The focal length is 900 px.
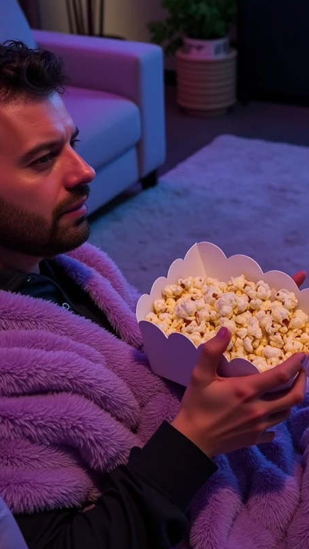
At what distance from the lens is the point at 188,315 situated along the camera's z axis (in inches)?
50.3

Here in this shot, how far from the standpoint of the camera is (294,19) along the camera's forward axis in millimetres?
4233

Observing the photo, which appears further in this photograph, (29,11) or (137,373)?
(29,11)

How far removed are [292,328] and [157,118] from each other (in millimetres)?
2302

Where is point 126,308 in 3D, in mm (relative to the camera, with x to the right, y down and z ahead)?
(-41, 50, 1351)

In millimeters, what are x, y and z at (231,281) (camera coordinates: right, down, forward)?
(118, 10, 1381)

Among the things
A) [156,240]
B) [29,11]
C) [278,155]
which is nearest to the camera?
[156,240]

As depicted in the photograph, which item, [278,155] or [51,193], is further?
[278,155]

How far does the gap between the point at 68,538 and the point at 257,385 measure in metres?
0.27

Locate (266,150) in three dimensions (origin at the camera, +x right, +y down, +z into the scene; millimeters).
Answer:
(490, -538, 3898)

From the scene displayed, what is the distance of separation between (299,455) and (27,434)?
1.37 feet

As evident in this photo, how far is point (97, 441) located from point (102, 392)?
0.07 metres

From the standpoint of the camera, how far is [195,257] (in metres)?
1.46

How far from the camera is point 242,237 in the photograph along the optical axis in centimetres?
312

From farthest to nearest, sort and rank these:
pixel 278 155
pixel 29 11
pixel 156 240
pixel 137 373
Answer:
pixel 29 11 → pixel 278 155 → pixel 156 240 → pixel 137 373

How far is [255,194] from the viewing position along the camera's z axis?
346 cm

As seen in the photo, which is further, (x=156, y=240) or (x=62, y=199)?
(x=156, y=240)

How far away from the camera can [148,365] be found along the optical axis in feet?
4.06

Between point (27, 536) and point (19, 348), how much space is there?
8.2 inches

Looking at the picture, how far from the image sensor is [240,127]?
13.9 feet

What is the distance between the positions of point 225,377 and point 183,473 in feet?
0.46

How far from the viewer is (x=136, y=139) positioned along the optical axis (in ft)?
11.0

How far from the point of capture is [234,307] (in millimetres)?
1291
